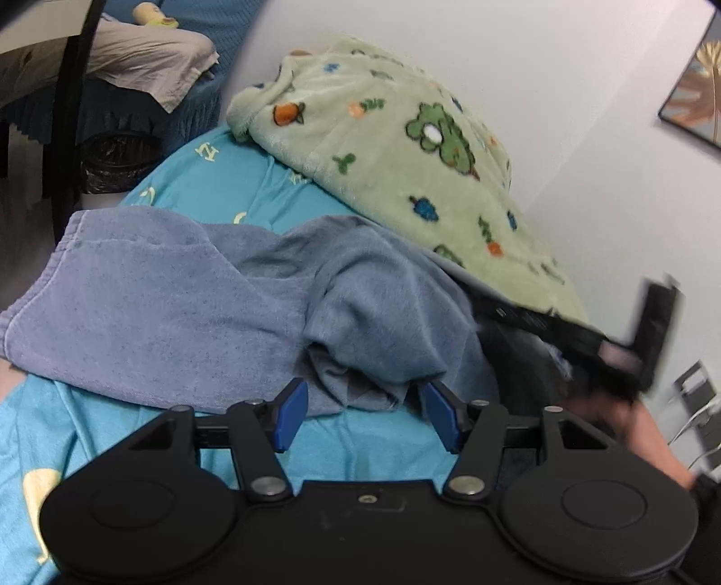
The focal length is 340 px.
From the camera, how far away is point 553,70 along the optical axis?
812 millimetres

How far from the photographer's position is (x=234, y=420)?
8.7 centimetres

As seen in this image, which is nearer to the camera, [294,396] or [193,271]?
[294,396]

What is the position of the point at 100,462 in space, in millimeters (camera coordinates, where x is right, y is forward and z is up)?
(-63, 53, -36)

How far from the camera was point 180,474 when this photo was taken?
57mm

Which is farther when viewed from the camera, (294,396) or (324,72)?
(324,72)

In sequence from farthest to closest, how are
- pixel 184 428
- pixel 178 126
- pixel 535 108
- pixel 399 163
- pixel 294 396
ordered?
1. pixel 535 108
2. pixel 178 126
3. pixel 399 163
4. pixel 294 396
5. pixel 184 428

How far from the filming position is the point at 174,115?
0.57m

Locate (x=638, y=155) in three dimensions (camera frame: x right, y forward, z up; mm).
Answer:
(851, 716, 486)

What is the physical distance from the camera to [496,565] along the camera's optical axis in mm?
38

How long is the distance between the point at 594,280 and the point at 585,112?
670 millimetres

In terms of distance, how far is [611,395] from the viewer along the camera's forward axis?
0.19 metres

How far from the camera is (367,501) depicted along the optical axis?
5.6cm

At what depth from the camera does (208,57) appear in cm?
59.4

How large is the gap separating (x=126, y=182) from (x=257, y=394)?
0.60 metres

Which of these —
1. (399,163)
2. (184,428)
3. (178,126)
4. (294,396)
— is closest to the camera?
(184,428)

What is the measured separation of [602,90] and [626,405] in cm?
129.2

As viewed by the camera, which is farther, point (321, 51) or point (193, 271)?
point (321, 51)

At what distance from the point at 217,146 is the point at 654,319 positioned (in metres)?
0.59

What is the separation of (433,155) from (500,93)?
2.135 feet

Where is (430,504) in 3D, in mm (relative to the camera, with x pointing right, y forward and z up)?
(12, 55, -37)

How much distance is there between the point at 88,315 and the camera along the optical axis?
18.4 cm

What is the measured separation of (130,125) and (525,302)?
3.135 ft
